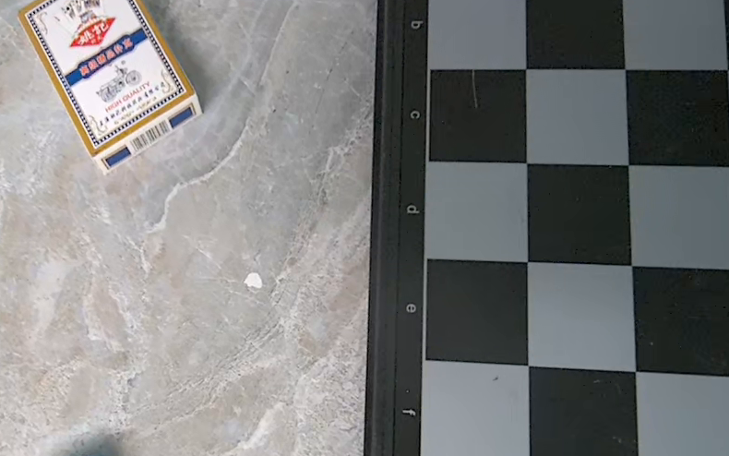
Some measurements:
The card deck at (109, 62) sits 0.30 m from the camera.
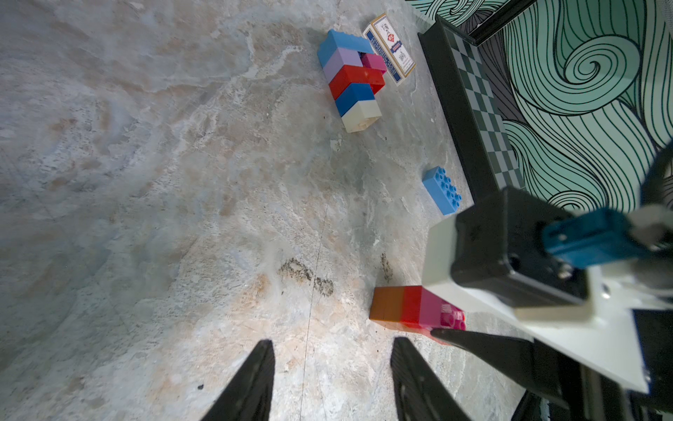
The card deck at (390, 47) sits 0.36 m from the camera.
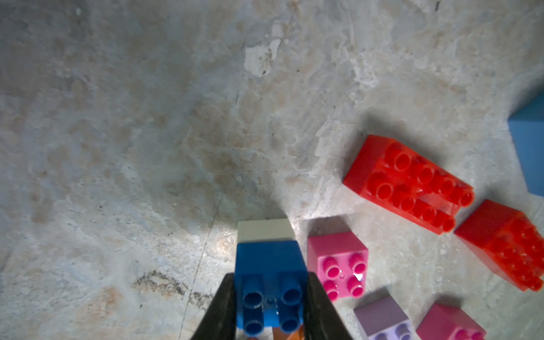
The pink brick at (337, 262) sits 0.11 m from the camera.
